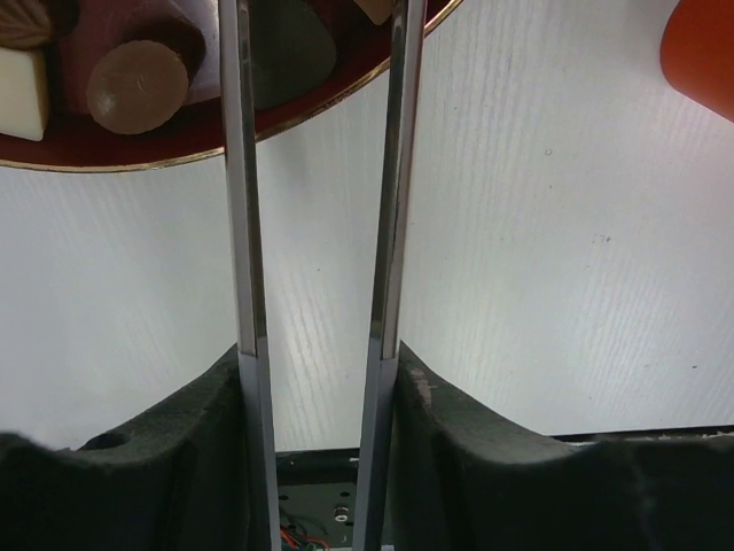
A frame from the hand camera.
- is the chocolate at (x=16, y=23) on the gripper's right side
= no
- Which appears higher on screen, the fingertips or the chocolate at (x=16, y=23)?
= the chocolate at (x=16, y=23)
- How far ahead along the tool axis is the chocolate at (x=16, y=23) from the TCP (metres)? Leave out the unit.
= 0.066
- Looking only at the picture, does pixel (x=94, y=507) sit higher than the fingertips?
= no
